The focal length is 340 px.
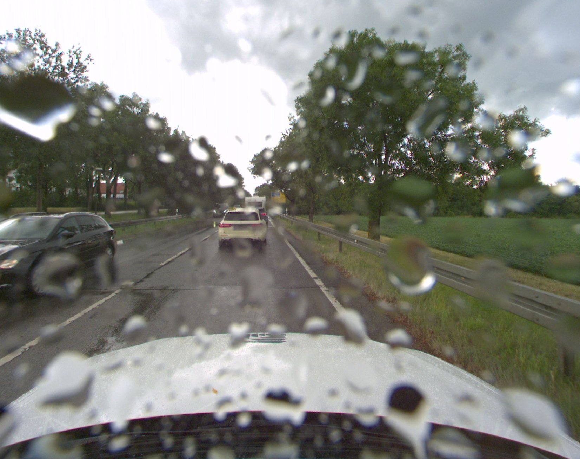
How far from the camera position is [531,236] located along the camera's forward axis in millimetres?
31420

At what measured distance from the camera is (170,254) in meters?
10.8

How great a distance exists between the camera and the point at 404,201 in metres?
13.2

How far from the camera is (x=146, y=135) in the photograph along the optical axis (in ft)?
112

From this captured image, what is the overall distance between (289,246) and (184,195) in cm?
3379

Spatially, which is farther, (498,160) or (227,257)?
(498,160)

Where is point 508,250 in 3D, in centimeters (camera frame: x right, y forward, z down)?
(1240, 2139, 110)

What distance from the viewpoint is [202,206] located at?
56.6 m

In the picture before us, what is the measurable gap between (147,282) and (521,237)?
31.8 meters

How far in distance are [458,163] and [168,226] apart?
20.2 m

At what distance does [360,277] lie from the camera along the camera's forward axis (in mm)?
7182

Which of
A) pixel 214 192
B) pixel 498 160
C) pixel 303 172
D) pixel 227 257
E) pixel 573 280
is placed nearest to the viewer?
pixel 227 257

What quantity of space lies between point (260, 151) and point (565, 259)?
40.5 m

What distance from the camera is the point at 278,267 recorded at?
8.65 m

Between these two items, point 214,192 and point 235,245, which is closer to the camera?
point 235,245

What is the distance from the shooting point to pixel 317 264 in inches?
360

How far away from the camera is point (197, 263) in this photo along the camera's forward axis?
30.2 ft

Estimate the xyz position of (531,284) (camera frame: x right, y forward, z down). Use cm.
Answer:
(764, 1205, 170)

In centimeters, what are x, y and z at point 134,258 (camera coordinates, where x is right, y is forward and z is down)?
(-474, 988, 85)

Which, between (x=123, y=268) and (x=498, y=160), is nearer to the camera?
(x=123, y=268)

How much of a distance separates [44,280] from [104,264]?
2179 mm

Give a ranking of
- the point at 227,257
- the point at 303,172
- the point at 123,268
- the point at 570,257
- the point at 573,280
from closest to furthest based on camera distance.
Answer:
the point at 123,268, the point at 227,257, the point at 573,280, the point at 570,257, the point at 303,172

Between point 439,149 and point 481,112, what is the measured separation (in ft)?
6.97
